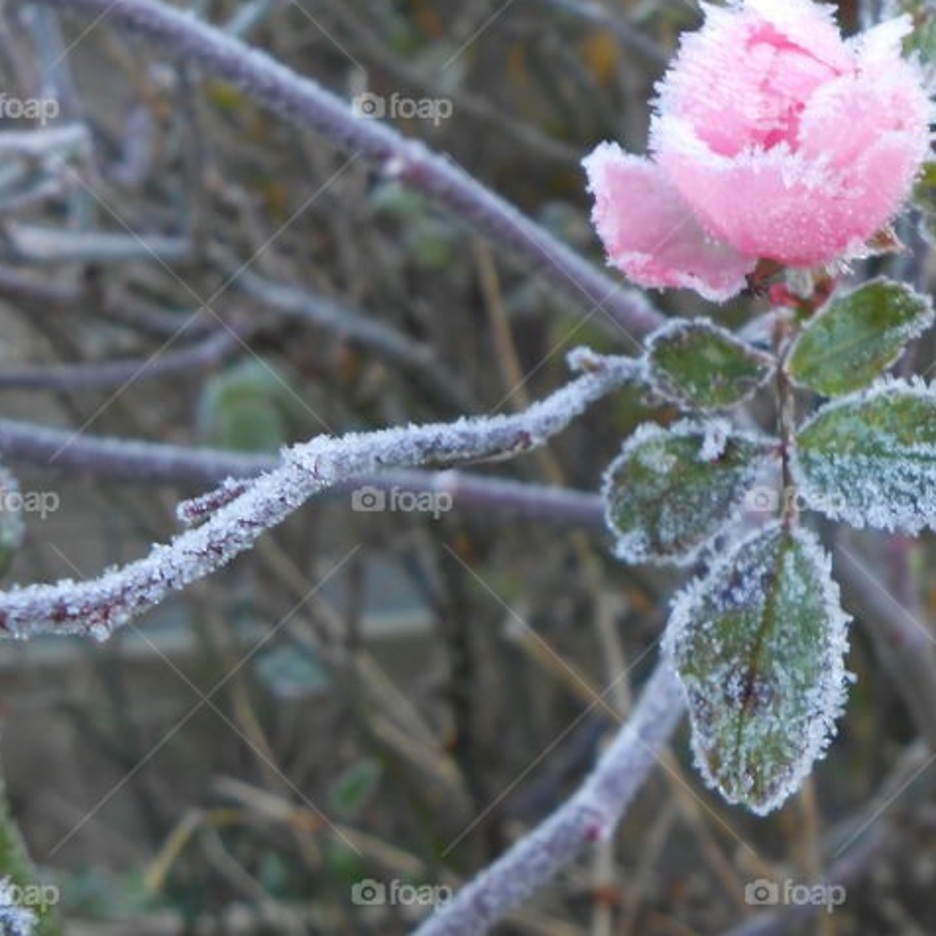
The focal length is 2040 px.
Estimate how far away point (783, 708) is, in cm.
20.9
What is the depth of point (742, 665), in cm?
21.3
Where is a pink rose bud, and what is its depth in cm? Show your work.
Position in the image: (763, 146)
Opposite edges: (610, 256), (905, 36)
Apparent size = sqrt((905 - 610)^2 + (256 - 36)^2) = 368 px
Real size: about 3.9 cm
Depth = focal length * real size / apparent size = 2040 * 3.9 / 368 = 21.6 cm
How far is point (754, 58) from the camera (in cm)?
21.6
